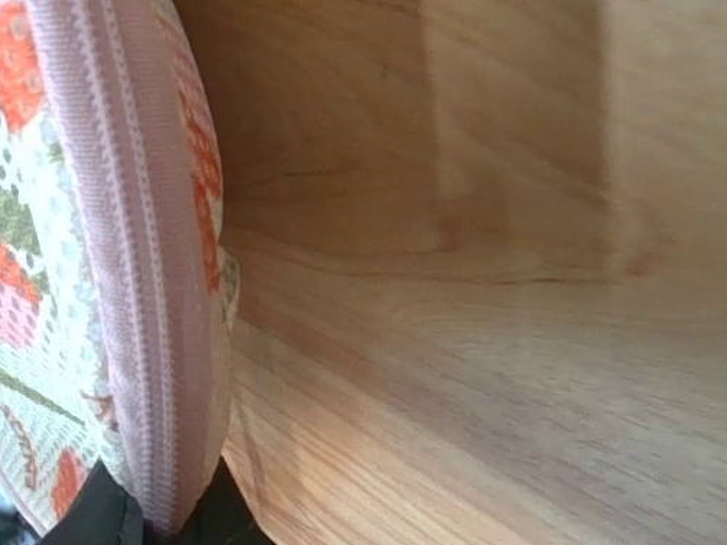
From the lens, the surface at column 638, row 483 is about 122 millimeters away.
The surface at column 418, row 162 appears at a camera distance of 126 millimeters.
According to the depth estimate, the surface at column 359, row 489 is 181 millimeters from the camera.
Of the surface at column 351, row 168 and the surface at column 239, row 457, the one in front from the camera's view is the surface at column 351, row 168.
